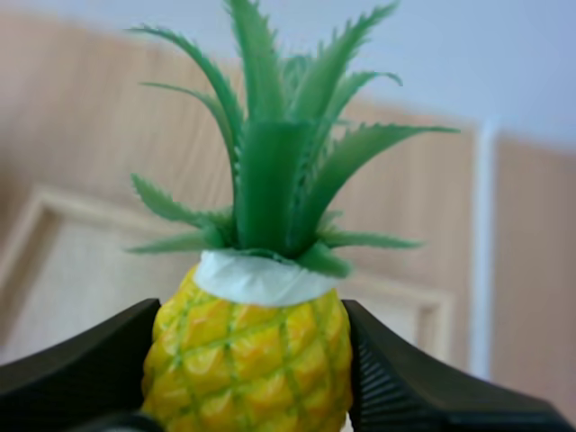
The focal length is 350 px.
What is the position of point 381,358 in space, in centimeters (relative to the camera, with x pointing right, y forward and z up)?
(2.1, 8.0, -3.2)

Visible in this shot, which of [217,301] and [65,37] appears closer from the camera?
[217,301]

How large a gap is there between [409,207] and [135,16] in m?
0.25

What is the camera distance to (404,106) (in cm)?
28.5

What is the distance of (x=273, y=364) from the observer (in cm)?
8.3

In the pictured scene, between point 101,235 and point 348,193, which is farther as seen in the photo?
point 348,193

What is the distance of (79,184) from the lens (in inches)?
9.29

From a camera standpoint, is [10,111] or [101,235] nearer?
[101,235]

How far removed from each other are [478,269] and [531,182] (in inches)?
3.65

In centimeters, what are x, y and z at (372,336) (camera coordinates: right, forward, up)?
(2.1, 8.9, -3.0)

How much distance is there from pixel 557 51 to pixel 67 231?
0.32m

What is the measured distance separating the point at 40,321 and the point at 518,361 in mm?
300

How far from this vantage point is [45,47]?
268mm

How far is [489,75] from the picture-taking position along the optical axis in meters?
0.24

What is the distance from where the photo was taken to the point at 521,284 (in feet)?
0.81

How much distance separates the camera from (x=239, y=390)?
0.267 ft

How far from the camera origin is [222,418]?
3.21 inches

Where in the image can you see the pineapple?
(256, 337)
